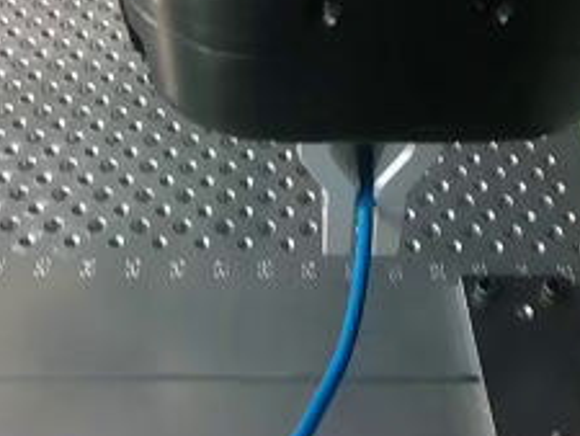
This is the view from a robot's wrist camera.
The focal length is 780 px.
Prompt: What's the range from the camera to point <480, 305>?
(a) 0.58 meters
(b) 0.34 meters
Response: (b) 0.34 meters

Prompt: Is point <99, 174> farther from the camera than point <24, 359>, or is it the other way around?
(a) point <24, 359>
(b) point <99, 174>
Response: (b) point <99, 174>

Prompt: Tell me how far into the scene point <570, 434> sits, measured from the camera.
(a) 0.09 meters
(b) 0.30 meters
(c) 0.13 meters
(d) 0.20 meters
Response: (b) 0.30 meters

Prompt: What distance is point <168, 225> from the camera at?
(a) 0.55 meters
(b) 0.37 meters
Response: (b) 0.37 meters

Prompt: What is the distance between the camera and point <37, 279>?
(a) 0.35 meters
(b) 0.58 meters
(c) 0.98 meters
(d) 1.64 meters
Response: (a) 0.35 meters

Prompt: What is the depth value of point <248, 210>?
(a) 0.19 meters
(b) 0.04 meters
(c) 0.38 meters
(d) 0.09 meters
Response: (c) 0.38 meters

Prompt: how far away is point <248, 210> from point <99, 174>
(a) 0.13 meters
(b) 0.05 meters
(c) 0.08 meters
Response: (c) 0.08 meters

